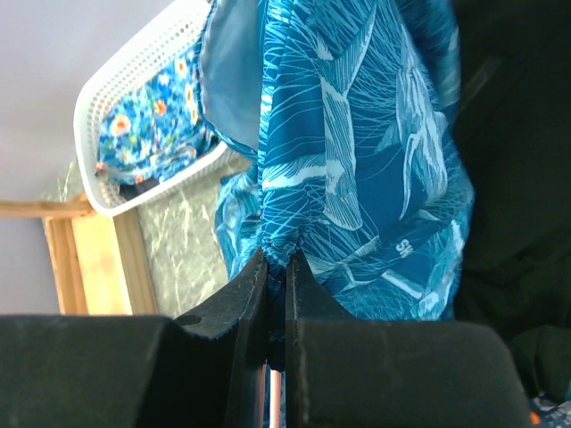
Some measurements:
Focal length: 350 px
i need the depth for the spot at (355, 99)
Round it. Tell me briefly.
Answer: 16 centimeters from the camera.
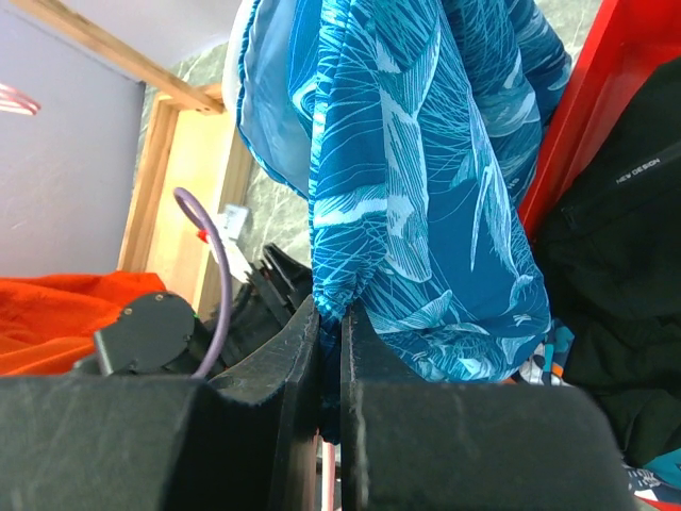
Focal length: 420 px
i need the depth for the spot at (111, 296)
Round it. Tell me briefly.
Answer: 70 centimeters from the camera.
